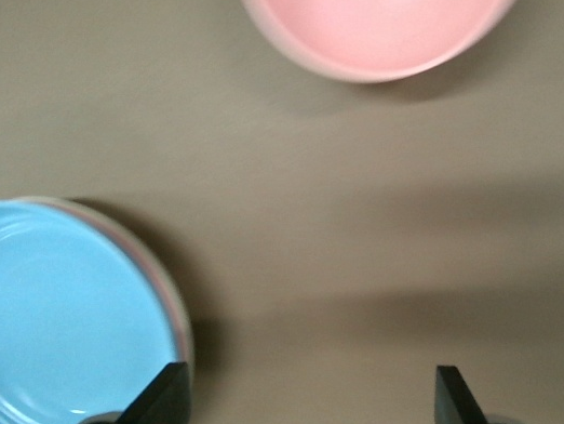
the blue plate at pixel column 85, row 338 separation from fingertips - 9 inches
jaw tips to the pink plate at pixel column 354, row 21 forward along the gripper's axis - 4 inches
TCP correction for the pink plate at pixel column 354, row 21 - 1 inch to the right and 6 inches up
